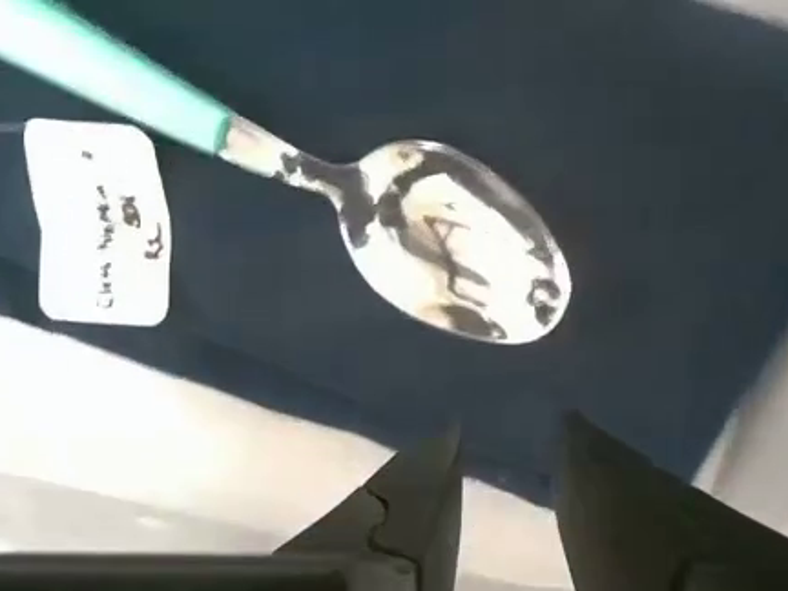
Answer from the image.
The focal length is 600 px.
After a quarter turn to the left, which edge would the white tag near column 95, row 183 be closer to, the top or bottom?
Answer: bottom
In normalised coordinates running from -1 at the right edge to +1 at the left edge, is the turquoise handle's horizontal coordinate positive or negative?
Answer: positive
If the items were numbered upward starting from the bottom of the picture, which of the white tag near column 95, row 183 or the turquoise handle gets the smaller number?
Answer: the white tag
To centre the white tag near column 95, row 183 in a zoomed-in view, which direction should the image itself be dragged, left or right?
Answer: right
